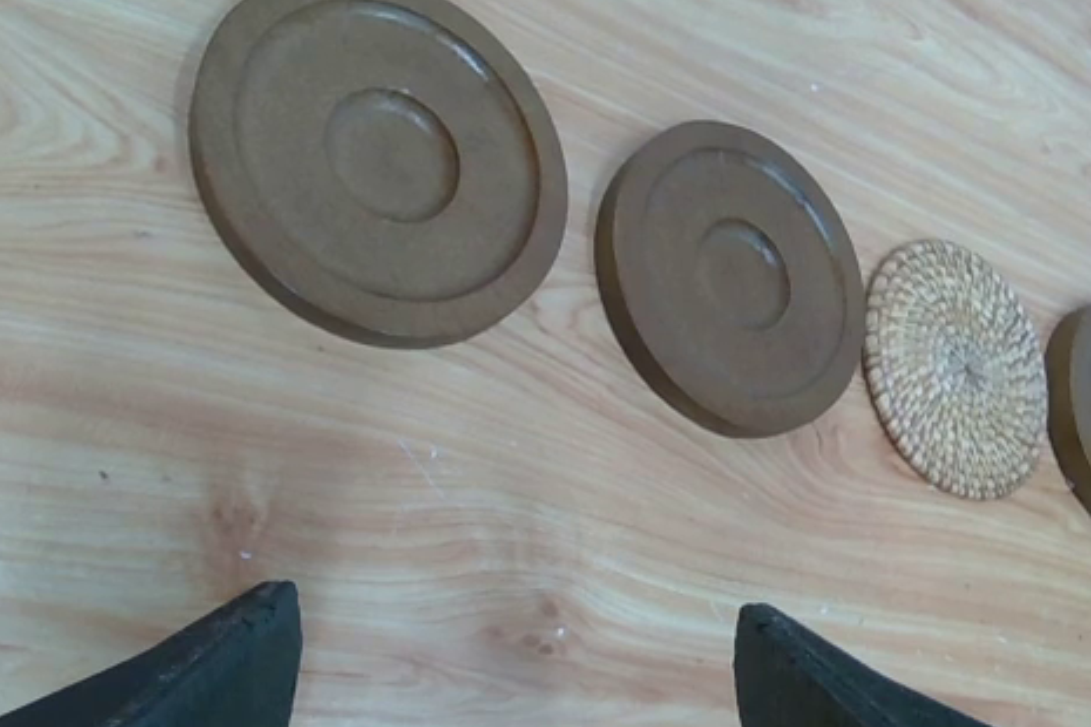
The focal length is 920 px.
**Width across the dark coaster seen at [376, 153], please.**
approx. 109 mm

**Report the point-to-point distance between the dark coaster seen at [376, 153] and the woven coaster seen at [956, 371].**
approx. 241 mm

